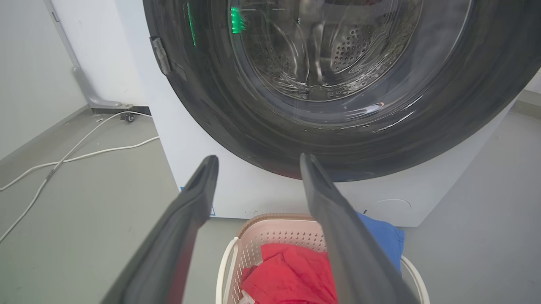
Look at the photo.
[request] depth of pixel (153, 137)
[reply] 89.5 centimetres
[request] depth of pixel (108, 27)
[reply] 80.3 centimetres
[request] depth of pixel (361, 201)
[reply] 47.0 centimetres
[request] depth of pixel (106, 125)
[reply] 97.6 centimetres
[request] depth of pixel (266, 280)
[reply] 36.5 centimetres
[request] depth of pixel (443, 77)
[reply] 27.7 centimetres
